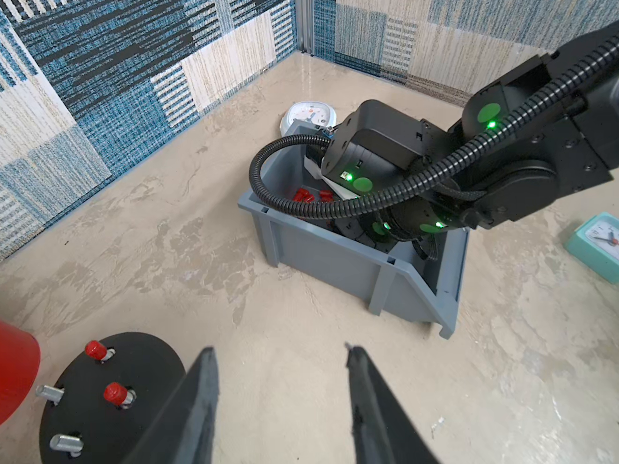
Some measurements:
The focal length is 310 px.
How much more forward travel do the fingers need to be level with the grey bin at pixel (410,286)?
Around 159 mm to go.
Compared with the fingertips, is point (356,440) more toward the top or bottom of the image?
Point (356,440) is nearer the bottom of the image than the fingertips.
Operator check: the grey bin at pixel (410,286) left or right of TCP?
Pretty sure it's right.
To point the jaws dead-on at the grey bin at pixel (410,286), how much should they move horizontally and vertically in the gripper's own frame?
The gripper should go 117 mm right and 122 mm down.
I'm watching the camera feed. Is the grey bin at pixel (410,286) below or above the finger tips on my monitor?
The grey bin at pixel (410,286) appears above the finger tips in the 2D image.
